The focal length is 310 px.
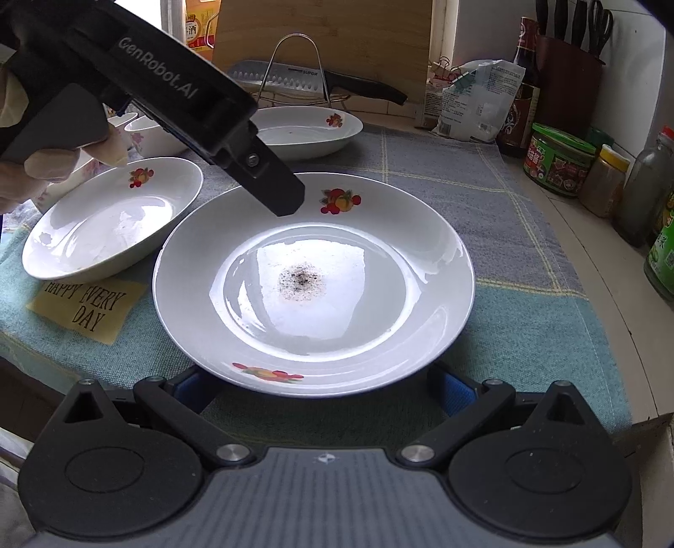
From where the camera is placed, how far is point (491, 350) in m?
0.159

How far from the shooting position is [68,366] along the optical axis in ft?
0.456

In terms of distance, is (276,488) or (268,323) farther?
(268,323)

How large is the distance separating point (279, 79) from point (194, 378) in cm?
45.9

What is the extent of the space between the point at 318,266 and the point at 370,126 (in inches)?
13.06

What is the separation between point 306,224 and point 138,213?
15.8 centimetres

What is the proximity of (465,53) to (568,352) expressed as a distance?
1.675ft

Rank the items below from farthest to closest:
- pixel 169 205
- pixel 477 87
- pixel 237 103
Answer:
1. pixel 477 87
2. pixel 169 205
3. pixel 237 103

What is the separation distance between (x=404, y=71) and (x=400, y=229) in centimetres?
33.3

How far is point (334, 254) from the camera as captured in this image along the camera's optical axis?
0.204 meters

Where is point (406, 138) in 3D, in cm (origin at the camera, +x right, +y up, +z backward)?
(11.3, 21.5, -40.0)

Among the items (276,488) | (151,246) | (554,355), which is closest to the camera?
(276,488)

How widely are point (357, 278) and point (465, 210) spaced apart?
0.480 ft

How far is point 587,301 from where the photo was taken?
18.6 cm

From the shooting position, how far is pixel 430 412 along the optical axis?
0.135 m

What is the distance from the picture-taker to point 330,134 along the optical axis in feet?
1.222

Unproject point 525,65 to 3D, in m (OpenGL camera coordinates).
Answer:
(0.294, 0.331, -0.303)

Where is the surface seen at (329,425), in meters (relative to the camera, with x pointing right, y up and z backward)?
(0.001, -0.061, -0.131)

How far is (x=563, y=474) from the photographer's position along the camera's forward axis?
0.129 ft

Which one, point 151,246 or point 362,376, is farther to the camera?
point 151,246

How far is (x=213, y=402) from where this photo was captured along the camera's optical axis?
13.6 centimetres

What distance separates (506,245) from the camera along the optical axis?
230 mm

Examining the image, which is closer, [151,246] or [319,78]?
[151,246]
